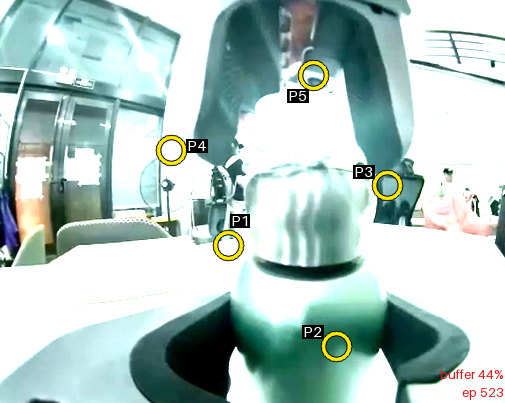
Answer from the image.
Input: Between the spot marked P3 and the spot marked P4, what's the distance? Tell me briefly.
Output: Roughly 323.6 cm in a straight line.
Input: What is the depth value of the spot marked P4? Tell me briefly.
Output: Maybe 305.7 cm.
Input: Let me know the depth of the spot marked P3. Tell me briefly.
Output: Roughly 109.4 cm from the viewpoint.
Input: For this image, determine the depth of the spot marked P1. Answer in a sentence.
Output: I'd estimate 42.5 cm.
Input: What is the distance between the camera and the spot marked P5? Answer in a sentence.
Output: It's 11.4 cm away.
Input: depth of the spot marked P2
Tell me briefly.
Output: Roughly 5.0 cm.
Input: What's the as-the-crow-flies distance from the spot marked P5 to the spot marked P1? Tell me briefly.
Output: 38.5 cm
